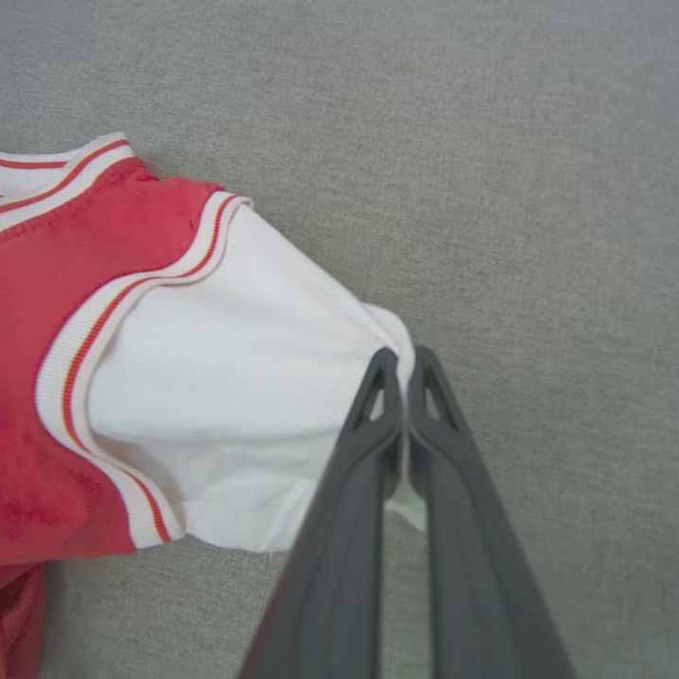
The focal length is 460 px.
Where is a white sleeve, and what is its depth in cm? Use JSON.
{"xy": [231, 369], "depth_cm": 13.3}
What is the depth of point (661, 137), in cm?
22.9
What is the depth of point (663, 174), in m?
0.222
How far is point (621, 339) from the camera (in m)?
0.196
